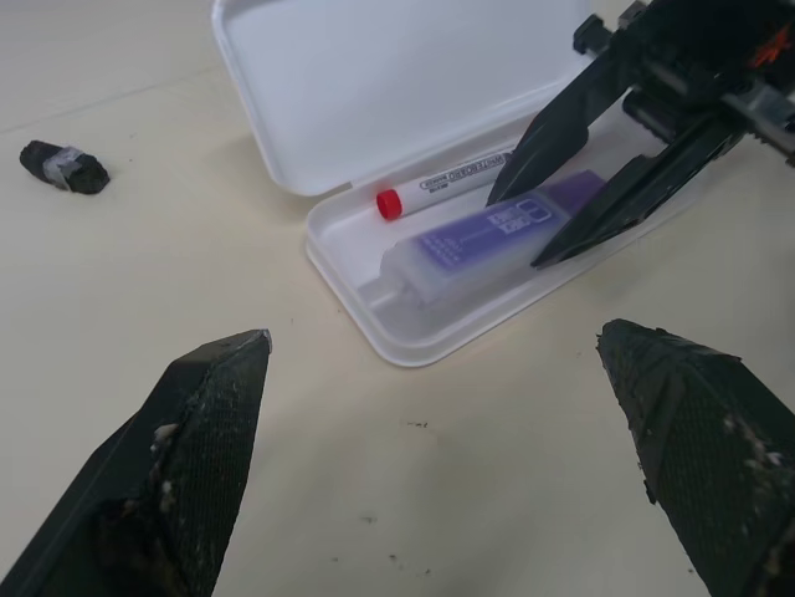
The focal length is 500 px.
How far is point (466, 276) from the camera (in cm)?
17.6
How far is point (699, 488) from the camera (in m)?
0.07
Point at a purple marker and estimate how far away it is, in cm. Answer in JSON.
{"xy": [454, 260], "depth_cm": 17.6}
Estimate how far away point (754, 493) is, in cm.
6.1
